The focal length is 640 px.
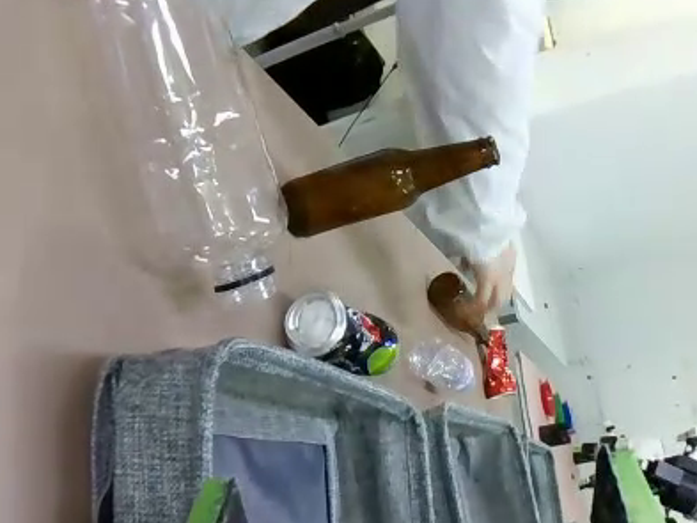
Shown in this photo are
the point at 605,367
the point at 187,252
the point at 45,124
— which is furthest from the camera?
the point at 605,367

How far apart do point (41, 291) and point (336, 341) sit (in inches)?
9.48

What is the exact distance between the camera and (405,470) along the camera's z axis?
0.502 m

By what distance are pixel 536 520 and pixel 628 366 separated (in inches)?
123.56

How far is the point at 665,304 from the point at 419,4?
136.93 inches

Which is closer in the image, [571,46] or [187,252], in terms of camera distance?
[187,252]

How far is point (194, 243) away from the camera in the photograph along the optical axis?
1.424ft

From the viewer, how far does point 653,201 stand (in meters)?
2.890

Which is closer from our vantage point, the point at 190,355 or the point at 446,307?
the point at 190,355

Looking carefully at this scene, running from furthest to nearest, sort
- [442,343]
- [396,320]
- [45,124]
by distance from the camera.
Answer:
1. [442,343]
2. [396,320]
3. [45,124]

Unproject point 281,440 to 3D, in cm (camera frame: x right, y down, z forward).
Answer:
(-5.0, 12.9, 45.4)

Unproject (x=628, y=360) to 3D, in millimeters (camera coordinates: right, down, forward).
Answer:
(1651, 572, 3522)

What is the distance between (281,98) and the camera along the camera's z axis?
0.619 metres

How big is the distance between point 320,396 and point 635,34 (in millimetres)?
2147

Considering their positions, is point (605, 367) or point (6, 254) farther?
point (605, 367)

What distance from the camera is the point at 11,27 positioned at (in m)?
0.317

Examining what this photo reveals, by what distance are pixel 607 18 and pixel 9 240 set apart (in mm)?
2286

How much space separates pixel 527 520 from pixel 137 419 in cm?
61.2

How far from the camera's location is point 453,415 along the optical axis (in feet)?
1.986

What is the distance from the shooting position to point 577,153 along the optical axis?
2551 mm

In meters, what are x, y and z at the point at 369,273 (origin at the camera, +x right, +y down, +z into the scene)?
(0.023, 0.014, 0.715)

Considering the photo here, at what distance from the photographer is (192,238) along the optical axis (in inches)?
17.05

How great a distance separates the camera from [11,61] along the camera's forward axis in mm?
314
